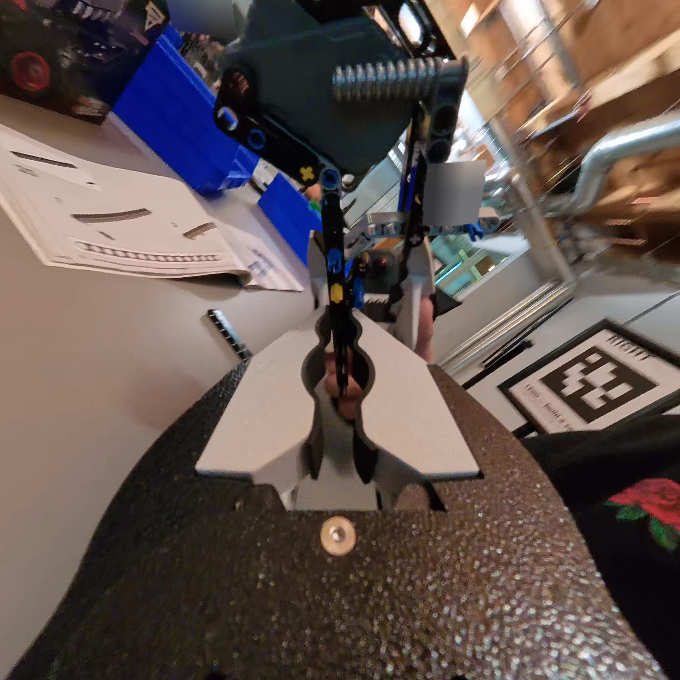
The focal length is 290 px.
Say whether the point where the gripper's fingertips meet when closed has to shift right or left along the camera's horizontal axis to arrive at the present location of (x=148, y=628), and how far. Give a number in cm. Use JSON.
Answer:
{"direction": "left", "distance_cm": 2.7}

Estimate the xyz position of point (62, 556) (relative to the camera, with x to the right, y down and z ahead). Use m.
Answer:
(-0.092, 0.071, 0.094)

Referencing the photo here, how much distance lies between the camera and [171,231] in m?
0.264

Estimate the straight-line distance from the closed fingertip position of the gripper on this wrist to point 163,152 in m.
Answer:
0.425

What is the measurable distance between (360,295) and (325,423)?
0.614 ft

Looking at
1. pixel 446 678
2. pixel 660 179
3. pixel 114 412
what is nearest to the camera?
pixel 446 678

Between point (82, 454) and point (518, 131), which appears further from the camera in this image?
point (518, 131)

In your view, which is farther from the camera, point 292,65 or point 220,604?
point 292,65

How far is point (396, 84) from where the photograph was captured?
3.09 inches

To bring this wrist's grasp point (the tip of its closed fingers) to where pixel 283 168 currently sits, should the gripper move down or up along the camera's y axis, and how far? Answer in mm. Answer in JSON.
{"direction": "up", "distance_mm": 42}

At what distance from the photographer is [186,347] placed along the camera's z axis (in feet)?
0.660

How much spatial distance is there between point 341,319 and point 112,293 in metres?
0.154

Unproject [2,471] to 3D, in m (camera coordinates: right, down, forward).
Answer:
(-0.113, 0.044, 0.096)

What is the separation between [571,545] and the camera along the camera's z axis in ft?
0.172

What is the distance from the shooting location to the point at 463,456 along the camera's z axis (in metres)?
0.068

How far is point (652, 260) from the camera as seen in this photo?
2.777 meters

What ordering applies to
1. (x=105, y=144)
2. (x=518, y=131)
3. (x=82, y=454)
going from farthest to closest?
(x=518, y=131)
(x=105, y=144)
(x=82, y=454)

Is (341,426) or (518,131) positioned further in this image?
(518,131)

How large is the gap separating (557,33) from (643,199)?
60.97 inches

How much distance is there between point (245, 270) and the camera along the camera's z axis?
30.8cm

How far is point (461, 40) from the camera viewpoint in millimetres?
2768

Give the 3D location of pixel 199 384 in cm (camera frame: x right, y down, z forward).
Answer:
(-9.3, 3.0, 18.9)

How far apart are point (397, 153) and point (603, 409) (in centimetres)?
389.4

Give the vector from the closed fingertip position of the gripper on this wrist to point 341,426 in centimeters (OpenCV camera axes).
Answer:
(0.1, 10.7, 15.4)

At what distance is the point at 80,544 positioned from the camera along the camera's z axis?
0.099 meters

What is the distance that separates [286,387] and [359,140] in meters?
0.081

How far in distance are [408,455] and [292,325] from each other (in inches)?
13.00
